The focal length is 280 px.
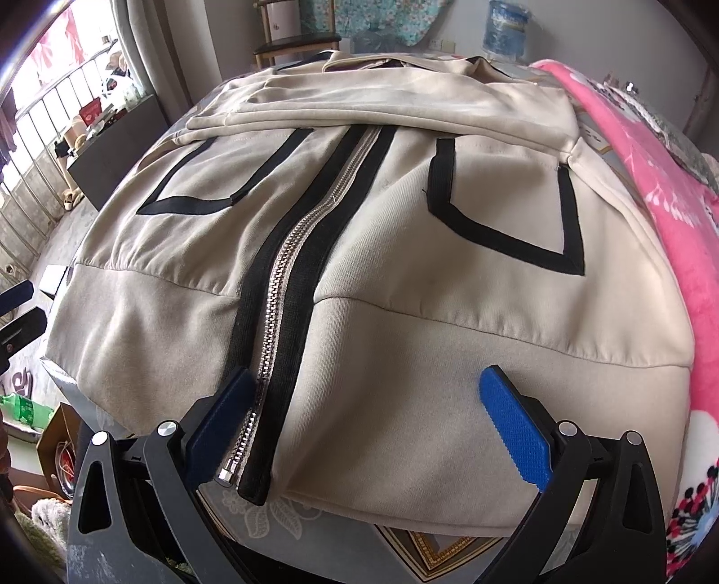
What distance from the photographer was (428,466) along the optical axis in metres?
0.091

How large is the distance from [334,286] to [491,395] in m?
0.076

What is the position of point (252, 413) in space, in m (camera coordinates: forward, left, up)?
(0.098, 0.047, -0.049)

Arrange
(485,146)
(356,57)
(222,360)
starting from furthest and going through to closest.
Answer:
(356,57) → (485,146) → (222,360)

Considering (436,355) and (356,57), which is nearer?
(436,355)

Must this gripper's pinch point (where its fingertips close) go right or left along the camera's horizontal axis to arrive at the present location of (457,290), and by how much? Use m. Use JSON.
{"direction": "right", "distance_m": 0.042}

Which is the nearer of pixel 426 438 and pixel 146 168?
pixel 426 438

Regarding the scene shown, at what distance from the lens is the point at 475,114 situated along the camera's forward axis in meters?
0.189

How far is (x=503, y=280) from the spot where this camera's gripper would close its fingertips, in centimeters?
8.2

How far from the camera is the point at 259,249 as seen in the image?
136 millimetres

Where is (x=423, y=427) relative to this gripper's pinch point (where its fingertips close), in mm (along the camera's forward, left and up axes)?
(-30, -21, -17)

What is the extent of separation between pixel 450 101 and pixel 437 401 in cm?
28.5

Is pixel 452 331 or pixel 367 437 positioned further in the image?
pixel 452 331

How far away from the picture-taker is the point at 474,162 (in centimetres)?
16.1

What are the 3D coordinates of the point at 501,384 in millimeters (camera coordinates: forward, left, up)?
(91, -50, -34)

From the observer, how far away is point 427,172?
0.492 ft

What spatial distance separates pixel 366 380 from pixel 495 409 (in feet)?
0.172

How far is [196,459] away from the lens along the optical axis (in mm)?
57

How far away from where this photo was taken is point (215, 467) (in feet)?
0.216

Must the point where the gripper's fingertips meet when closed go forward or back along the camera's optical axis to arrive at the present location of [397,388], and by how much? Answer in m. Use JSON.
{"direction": "back", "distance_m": 0.023}

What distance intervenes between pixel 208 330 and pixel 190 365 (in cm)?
2.0

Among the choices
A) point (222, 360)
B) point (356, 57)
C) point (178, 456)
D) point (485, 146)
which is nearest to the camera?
point (178, 456)

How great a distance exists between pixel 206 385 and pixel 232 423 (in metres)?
0.035

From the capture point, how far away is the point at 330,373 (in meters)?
0.097

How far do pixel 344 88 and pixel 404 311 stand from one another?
0.288 m

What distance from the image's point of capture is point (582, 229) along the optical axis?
14.8 centimetres

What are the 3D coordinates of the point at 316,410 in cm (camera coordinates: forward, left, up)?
(9.2, 1.8, -4.2)
